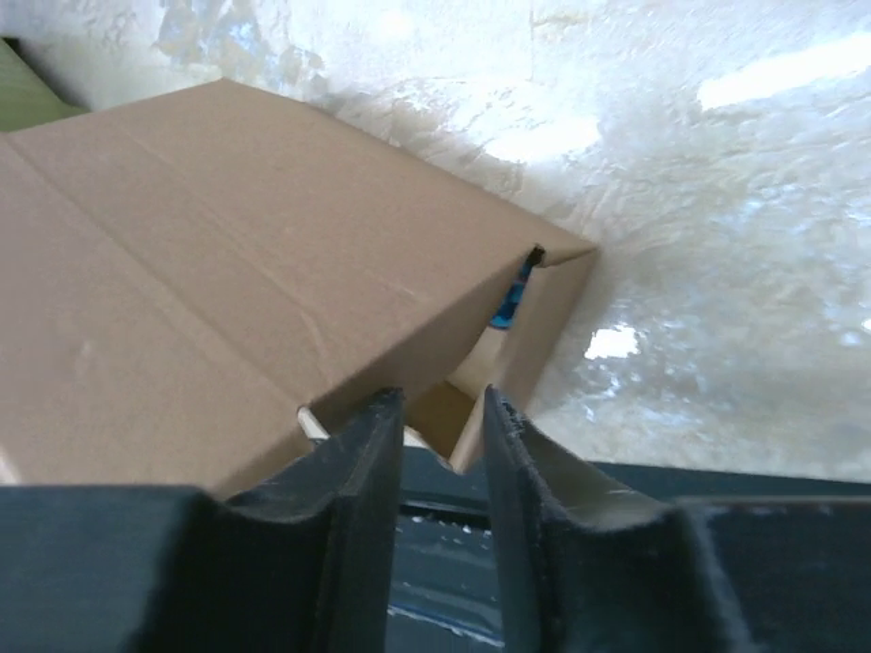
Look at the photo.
<question>How far are the gripper fingertips from the box at (225, 261)? Measure in inches. Roughly is fine.</question>
<answer>3 inches</answer>
